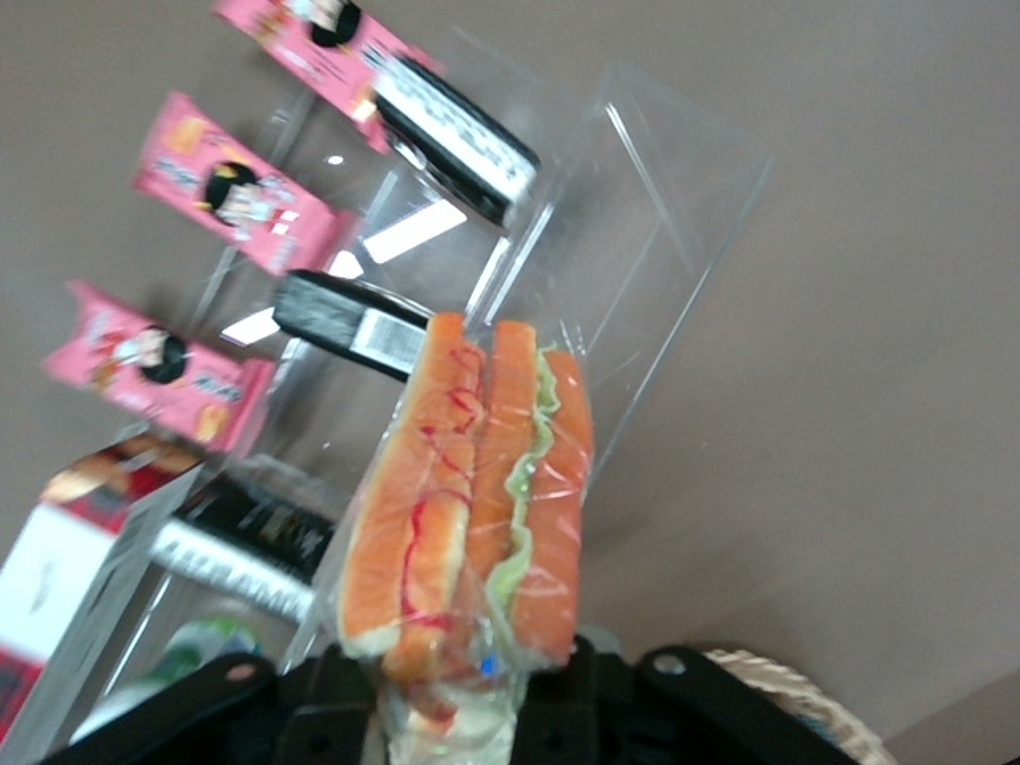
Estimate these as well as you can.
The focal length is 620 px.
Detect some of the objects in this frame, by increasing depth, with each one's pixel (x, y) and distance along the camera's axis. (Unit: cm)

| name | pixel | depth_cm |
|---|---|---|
| red and white box | [80, 555] | 29.7 |
| pink snack package | [335, 48] | 32.1 |
| pink snack package | [188, 163] | 32.4 |
| pink snack package | [190, 389] | 33.8 |
| clear plastic container | [639, 192] | 39.8 |

